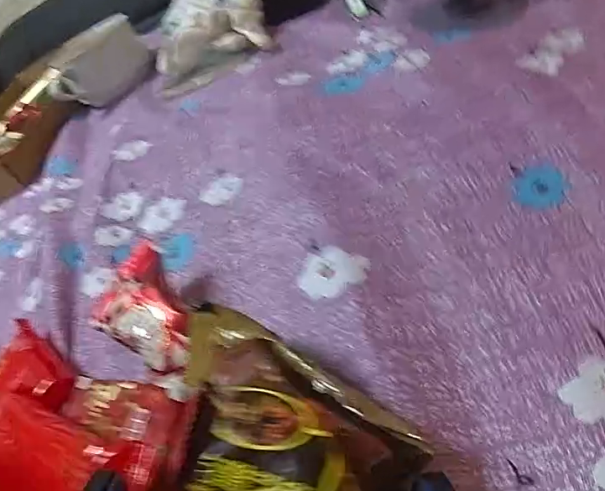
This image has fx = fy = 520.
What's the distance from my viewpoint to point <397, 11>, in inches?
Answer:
Depth: 13.2 in.
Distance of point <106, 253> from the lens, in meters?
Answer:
Point <106, 253> sits about 0.253 m away.
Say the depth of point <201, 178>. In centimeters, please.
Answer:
Depth: 26.9 cm.
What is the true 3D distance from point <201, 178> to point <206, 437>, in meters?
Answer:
That's roughly 0.176 m.
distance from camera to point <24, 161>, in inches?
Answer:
About 15.9 in from the camera.
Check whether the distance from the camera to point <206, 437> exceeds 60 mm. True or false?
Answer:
True.
